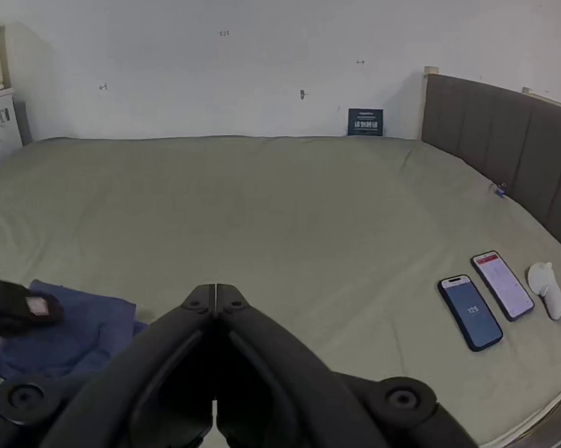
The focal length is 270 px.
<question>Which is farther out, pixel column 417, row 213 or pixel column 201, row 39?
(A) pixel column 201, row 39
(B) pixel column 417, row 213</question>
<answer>(A)</answer>
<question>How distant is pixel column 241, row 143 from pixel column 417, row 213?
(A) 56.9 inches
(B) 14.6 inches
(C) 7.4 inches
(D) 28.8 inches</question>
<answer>(D)</answer>
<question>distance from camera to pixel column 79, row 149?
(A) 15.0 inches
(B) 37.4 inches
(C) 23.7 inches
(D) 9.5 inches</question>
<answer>(B)</answer>
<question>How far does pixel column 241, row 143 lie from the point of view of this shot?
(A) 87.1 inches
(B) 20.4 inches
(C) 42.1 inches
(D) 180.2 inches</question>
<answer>(C)</answer>
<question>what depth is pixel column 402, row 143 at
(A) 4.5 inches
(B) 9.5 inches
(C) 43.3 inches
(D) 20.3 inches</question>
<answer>(C)</answer>
